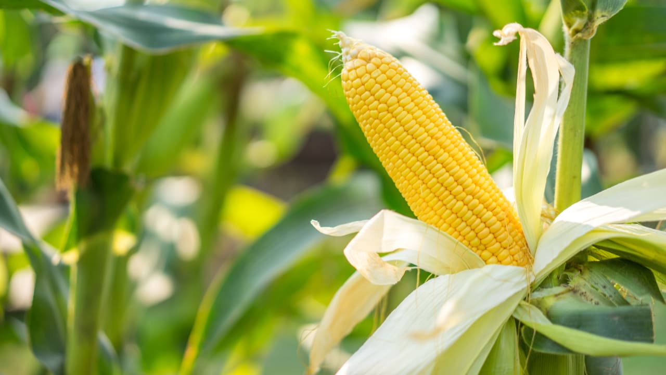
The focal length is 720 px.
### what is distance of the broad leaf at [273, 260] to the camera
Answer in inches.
~29 inches

